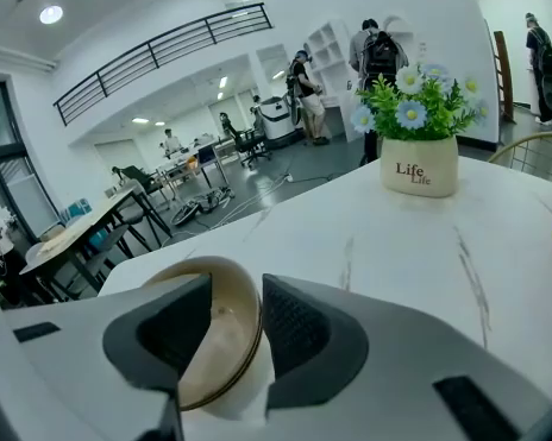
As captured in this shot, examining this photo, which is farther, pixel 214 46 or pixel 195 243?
pixel 214 46

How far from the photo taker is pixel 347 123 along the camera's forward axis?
2.386 m

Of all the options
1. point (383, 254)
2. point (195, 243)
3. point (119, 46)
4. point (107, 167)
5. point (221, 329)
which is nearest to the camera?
point (221, 329)

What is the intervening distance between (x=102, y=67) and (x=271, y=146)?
4414mm

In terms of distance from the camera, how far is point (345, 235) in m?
0.219

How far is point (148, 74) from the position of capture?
2.450m

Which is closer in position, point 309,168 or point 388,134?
point 388,134

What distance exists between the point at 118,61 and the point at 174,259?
5087 mm

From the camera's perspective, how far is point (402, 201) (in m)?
0.237

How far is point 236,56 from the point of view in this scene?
9.433 ft

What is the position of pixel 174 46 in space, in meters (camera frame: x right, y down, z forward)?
(-2.067, -3.771, 2.374)

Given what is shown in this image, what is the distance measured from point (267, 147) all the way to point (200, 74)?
234.4cm

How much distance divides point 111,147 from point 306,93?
5.000 meters

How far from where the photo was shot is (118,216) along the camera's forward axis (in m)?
1.397

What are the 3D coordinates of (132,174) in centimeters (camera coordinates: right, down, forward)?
(-245.3, -73.7, 240.1)

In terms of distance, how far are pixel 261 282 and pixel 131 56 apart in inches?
200.21

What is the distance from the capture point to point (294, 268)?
7.80 inches

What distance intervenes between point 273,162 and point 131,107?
3567 millimetres

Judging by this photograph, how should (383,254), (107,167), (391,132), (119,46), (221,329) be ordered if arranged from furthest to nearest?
(107,167) → (119,46) → (391,132) → (383,254) → (221,329)

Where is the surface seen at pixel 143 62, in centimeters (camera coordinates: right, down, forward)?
(-278.2, -342.9, 228.2)

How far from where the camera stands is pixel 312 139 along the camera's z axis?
3070 millimetres

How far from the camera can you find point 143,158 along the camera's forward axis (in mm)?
3717

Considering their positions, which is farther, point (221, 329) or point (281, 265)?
point (281, 265)
